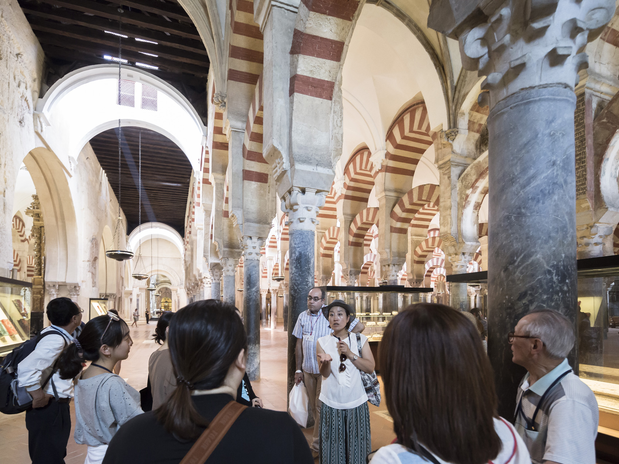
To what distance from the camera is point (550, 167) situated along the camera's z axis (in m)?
1.79

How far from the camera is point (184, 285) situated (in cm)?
2597

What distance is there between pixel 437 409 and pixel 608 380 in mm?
2256

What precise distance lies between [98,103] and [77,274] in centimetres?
513

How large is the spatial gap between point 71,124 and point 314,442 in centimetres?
1148

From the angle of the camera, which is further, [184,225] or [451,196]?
[184,225]

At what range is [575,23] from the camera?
1819 mm

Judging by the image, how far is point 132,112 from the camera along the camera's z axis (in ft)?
40.5

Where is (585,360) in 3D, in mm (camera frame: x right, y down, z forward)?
(1639, 764, 2544)

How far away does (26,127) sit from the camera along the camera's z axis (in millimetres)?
8203

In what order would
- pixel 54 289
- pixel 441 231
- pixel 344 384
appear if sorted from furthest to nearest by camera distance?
pixel 54 289
pixel 441 231
pixel 344 384

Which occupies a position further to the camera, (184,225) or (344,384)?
(184,225)

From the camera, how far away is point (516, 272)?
5.87 ft

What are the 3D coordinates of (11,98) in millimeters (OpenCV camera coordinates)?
(-5424, -2433, 7460)

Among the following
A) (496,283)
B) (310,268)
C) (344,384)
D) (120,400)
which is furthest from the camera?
(310,268)

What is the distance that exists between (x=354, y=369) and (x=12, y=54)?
29.0 ft

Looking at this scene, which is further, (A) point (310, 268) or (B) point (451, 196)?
(B) point (451, 196)

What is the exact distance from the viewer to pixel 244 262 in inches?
252

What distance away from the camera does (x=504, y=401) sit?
179 cm

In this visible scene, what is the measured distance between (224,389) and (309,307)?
8.73 ft

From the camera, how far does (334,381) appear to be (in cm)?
234

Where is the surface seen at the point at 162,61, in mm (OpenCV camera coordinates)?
(-3856, -4476, 10894)

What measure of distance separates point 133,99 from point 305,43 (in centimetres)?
993
